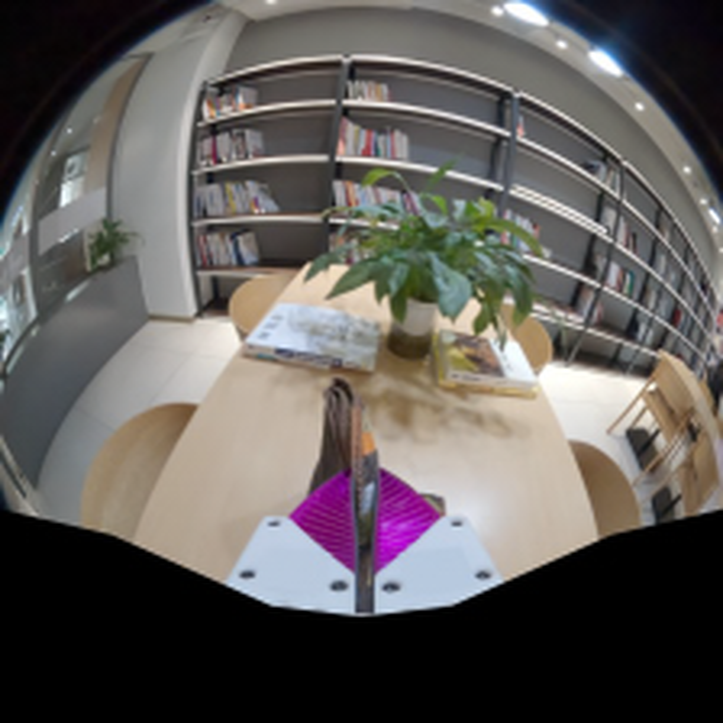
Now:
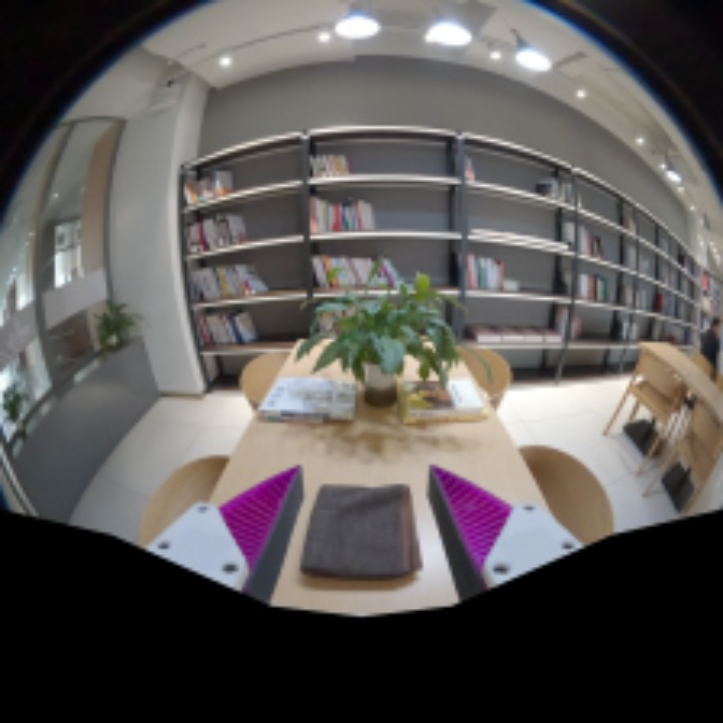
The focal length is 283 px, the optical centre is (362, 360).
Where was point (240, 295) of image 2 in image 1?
[247, 213]
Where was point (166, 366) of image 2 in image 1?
[158, 286]
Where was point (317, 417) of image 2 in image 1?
[324, 362]
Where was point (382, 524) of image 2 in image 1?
hidden
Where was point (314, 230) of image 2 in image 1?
[341, 152]
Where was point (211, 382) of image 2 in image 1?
[204, 305]
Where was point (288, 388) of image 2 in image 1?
[289, 318]
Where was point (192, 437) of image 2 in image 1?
[175, 365]
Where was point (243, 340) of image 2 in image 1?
[244, 262]
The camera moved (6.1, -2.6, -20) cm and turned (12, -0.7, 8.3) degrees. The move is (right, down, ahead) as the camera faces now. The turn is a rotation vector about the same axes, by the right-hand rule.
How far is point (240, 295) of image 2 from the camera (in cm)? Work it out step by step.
Same point in image 1: (247, 213)
Lens distortion: too large to triangulate
Depth ≈ 204.4 cm
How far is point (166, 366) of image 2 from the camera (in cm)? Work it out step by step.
Same point in image 1: (158, 286)
Lens distortion: too large to triangulate
Depth ≈ 213.0 cm
